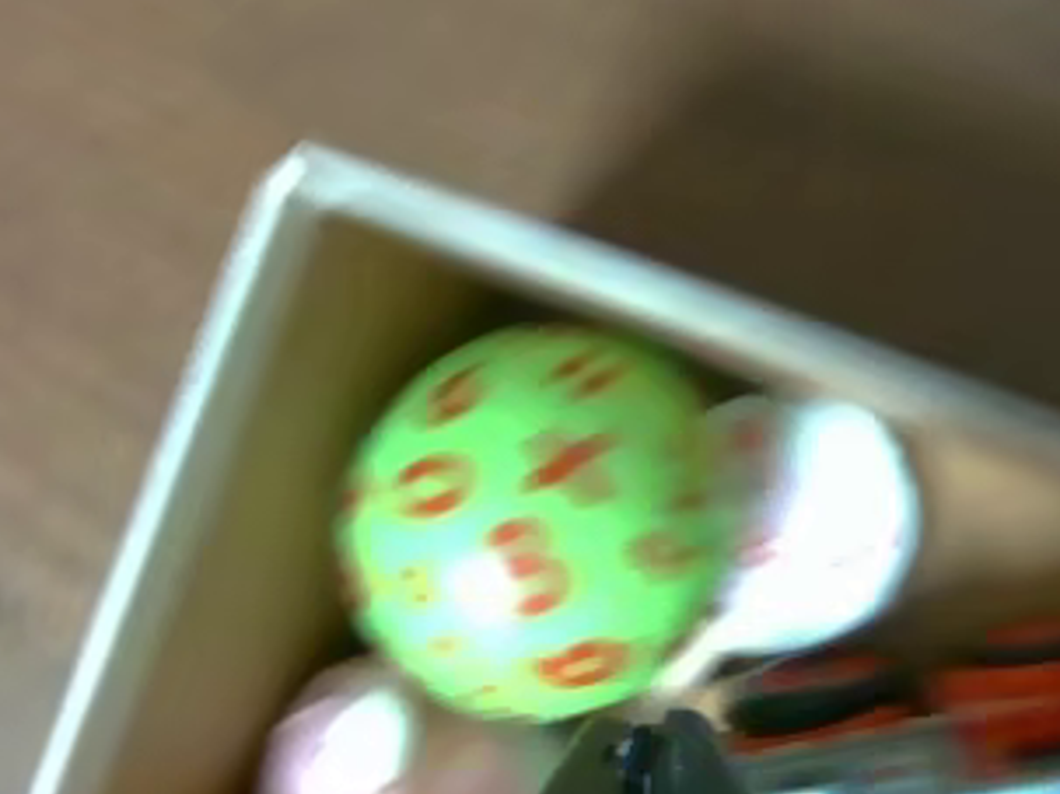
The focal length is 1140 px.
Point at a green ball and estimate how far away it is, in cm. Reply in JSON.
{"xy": [536, 529], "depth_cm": 16.4}
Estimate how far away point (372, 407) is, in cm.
19.3
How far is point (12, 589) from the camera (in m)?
0.26
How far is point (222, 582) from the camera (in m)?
0.17
